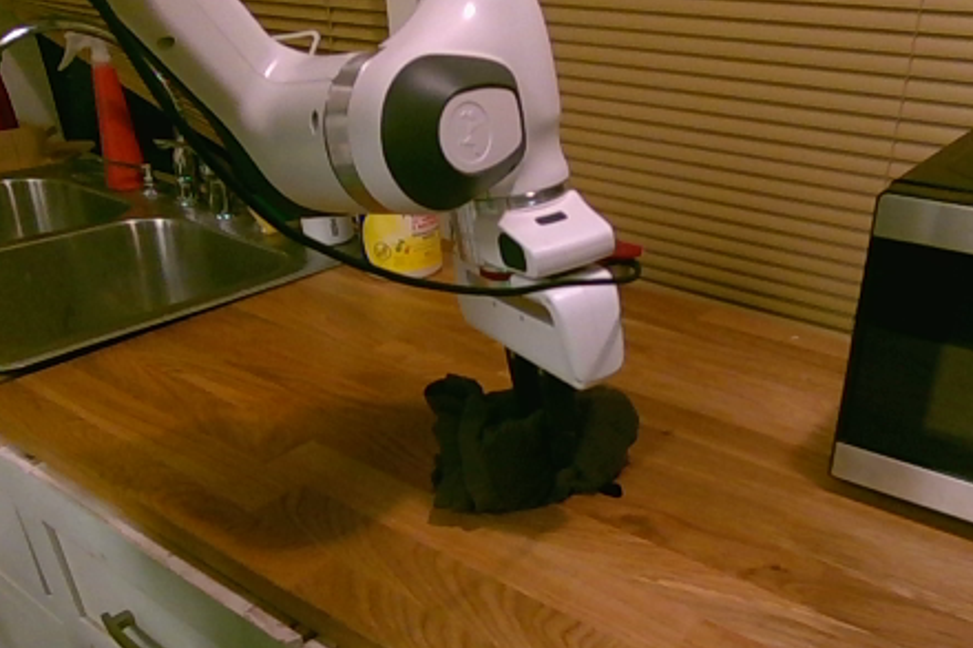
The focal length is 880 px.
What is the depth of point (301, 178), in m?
0.528
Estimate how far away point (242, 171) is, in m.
0.552
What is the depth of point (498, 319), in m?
0.664
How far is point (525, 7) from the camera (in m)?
0.536
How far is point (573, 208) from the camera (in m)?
0.583
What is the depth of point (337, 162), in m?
0.501
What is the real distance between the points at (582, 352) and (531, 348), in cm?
7.0
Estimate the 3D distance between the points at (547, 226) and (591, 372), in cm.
9.8
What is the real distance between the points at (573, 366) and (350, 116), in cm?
19.9
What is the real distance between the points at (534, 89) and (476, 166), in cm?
8.5
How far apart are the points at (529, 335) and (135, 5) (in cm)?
29.9
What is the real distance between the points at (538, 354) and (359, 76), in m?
0.217
